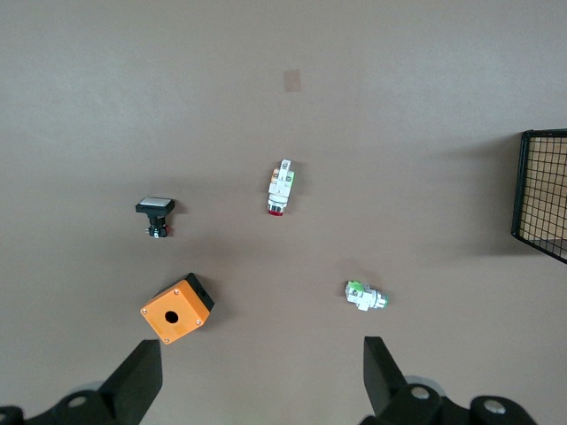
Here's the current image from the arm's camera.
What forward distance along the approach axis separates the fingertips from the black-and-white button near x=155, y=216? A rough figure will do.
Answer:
In the gripper's forward direction, the gap from the tips to the black-and-white button near x=155, y=216 measures 37 cm.
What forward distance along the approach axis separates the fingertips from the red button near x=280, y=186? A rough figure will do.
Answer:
In the gripper's forward direction, the gap from the tips to the red button near x=280, y=186 measures 34 cm.
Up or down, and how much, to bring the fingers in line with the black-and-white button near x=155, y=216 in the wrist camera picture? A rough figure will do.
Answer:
In the end effector frame, the vertical misalignment between the approach axis and the black-and-white button near x=155, y=216 is 3 cm up.
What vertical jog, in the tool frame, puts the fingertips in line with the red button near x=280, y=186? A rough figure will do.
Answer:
The gripper's vertical error to the red button near x=280, y=186, expressed in its own frame, is 8 cm up.
